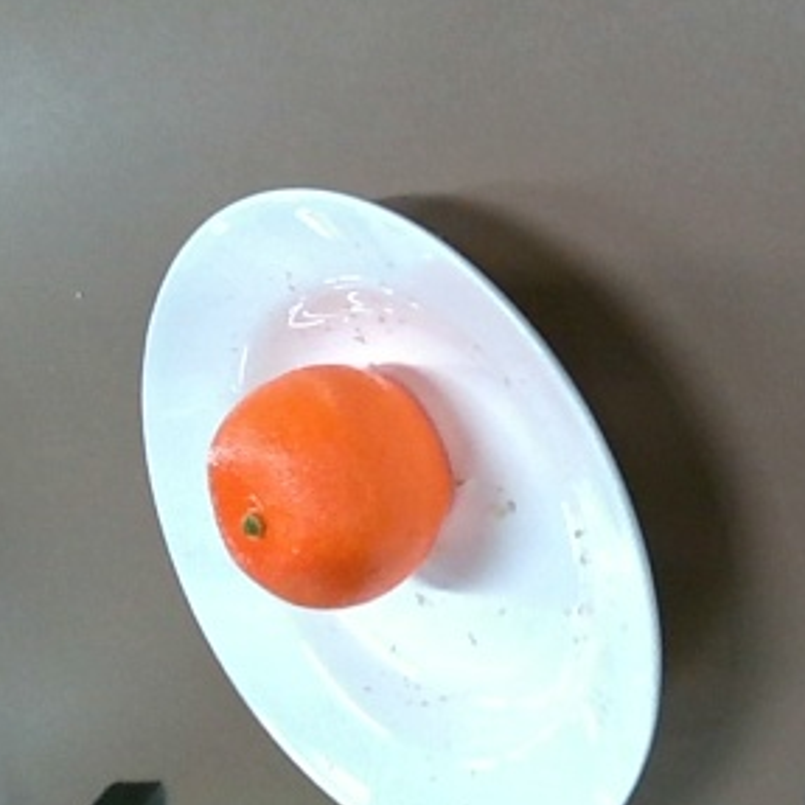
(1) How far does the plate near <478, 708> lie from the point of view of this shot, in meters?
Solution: 0.369 meters.
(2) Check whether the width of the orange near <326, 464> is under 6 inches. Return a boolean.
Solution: True
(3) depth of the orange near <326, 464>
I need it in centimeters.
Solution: 30.7 centimeters.
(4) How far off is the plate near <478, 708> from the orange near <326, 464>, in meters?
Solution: 0.112 meters.
